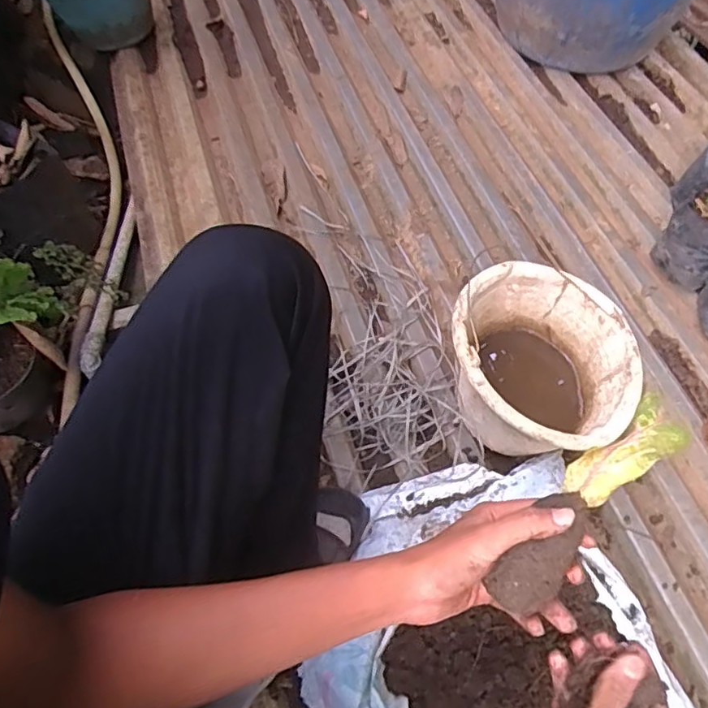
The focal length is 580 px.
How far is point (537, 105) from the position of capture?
1.207 meters

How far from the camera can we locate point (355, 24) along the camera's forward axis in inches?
52.49

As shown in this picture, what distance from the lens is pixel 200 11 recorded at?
1.338 metres

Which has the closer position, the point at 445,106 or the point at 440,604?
the point at 440,604

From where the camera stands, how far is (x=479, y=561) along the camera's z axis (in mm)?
398

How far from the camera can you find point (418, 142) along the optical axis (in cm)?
115.5

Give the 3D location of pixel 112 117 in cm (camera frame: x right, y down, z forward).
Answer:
(-50.2, -49.8, 124.9)

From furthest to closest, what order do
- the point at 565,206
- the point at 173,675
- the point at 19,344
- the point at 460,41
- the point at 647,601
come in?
1. the point at 460,41
2. the point at 565,206
3. the point at 19,344
4. the point at 647,601
5. the point at 173,675

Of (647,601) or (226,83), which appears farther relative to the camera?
(226,83)

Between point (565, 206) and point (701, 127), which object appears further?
point (701, 127)

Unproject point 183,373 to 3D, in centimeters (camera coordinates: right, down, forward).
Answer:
(-12.2, 1.3, 43.4)

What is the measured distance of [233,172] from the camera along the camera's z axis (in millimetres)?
1098

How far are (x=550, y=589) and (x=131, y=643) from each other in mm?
283

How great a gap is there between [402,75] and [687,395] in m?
0.884

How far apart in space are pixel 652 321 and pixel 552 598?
659 mm

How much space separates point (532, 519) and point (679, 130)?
3.680 ft

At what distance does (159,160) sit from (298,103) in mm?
313

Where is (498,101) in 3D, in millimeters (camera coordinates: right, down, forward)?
(313, -547, 1216)

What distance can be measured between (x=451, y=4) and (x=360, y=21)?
0.819 feet

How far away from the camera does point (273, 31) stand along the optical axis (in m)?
1.310

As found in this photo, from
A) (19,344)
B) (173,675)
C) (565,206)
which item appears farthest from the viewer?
(565,206)

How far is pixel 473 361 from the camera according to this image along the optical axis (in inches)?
26.37

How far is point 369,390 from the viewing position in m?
0.841
